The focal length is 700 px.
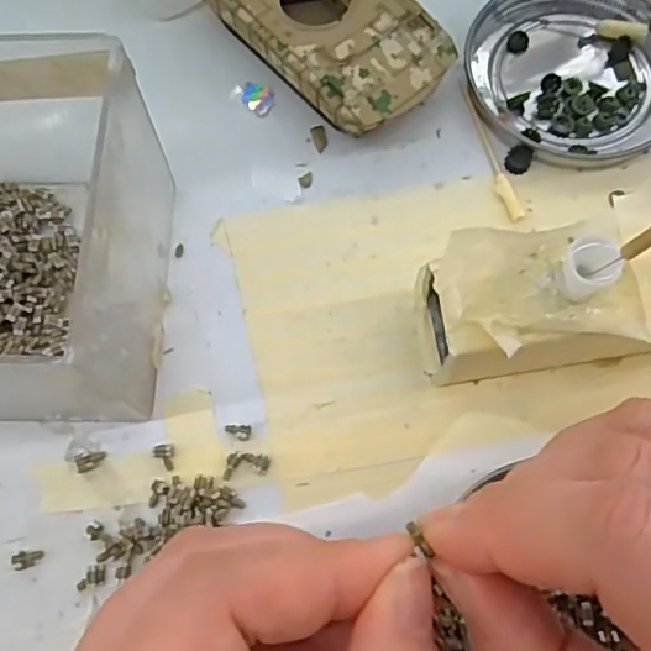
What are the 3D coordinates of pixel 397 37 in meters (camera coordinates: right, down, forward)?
(0.024, -0.098, 0.238)

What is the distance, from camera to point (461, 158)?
24.7cm

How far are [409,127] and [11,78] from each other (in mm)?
129

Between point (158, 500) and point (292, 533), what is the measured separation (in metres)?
0.085

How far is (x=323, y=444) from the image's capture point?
8.47 inches

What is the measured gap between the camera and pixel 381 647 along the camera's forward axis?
126mm

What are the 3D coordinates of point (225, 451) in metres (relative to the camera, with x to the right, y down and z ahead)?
(-0.030, 0.038, 0.215)

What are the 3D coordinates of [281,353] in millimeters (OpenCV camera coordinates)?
(-14, 9, 225)

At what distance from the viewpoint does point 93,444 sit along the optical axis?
219 millimetres

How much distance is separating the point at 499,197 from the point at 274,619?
0.165m

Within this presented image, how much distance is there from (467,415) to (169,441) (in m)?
0.092

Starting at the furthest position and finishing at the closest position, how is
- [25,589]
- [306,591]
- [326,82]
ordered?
[326,82] → [25,589] → [306,591]

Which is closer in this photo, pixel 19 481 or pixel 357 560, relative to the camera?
pixel 357 560

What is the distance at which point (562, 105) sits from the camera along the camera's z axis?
0.249 meters

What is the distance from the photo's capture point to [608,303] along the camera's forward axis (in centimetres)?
19.3

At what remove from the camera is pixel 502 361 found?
220mm

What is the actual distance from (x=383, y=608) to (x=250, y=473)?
0.299ft

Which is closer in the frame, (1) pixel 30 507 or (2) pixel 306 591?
(2) pixel 306 591

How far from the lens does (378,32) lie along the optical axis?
23.8 centimetres

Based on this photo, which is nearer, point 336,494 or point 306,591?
point 306,591

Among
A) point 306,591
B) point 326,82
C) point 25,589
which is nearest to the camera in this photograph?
point 306,591

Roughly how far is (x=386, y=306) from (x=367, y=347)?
1.5 cm

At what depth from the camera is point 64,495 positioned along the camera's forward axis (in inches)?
8.43
